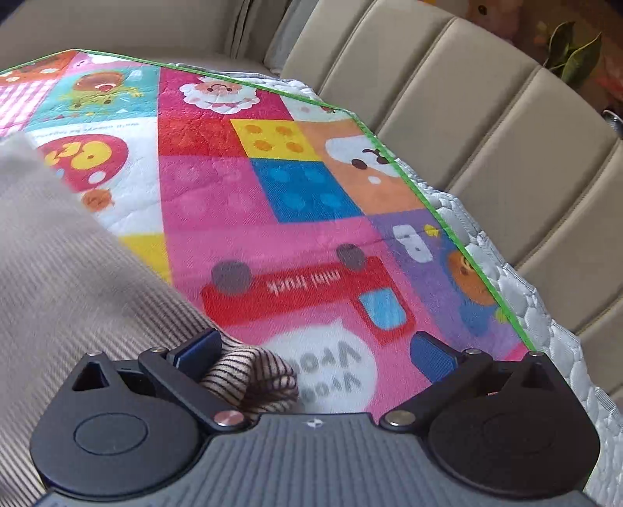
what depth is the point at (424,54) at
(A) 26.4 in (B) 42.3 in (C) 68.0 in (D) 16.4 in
(D)
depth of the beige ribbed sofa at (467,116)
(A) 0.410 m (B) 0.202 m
(A)
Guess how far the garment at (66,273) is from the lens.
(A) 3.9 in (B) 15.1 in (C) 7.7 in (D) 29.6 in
(A)
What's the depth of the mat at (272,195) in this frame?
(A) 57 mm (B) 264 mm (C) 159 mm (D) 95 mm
(B)
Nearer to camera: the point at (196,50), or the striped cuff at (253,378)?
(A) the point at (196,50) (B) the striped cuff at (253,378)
(B)
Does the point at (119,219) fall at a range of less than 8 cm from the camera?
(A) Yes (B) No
(B)
